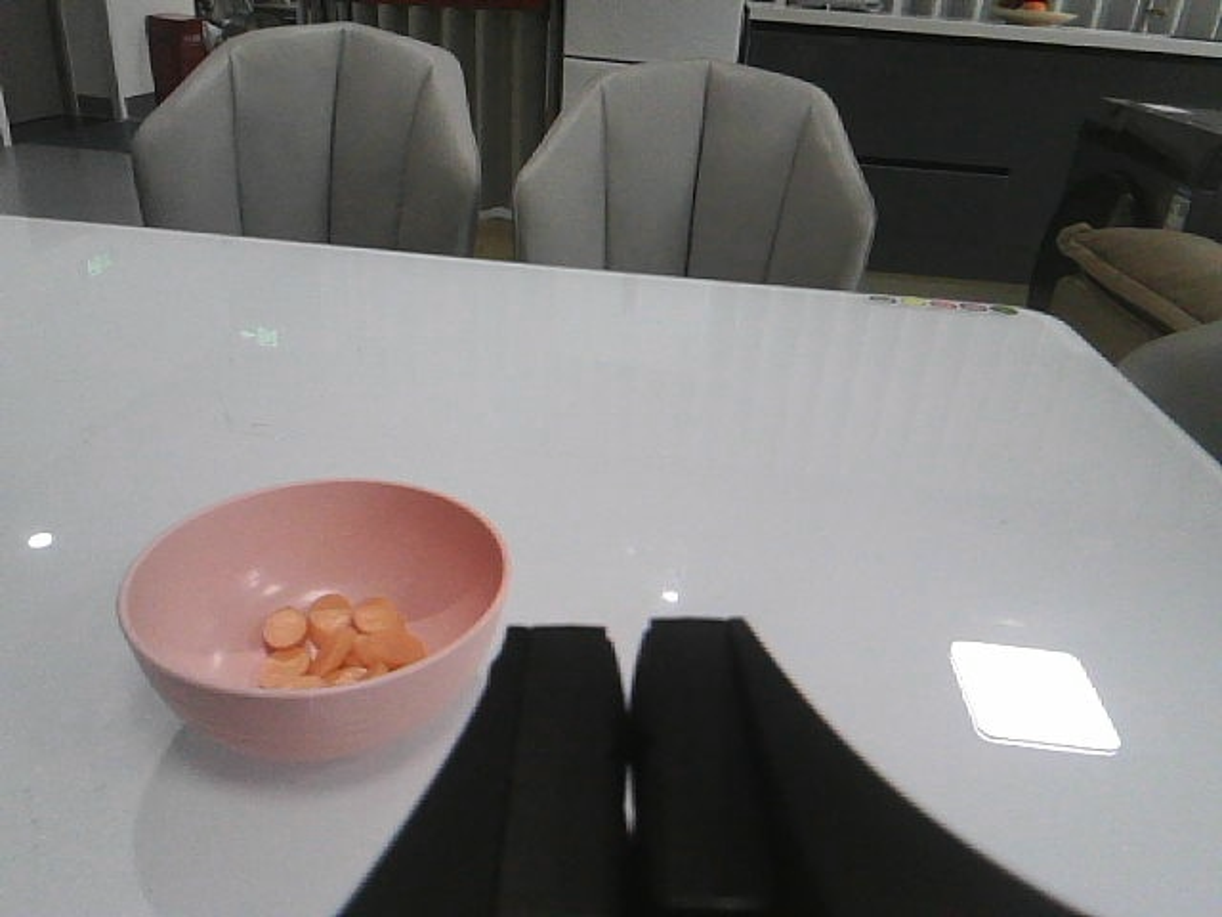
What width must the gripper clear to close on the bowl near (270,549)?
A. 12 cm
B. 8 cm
A
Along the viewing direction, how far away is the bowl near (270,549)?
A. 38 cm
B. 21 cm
A
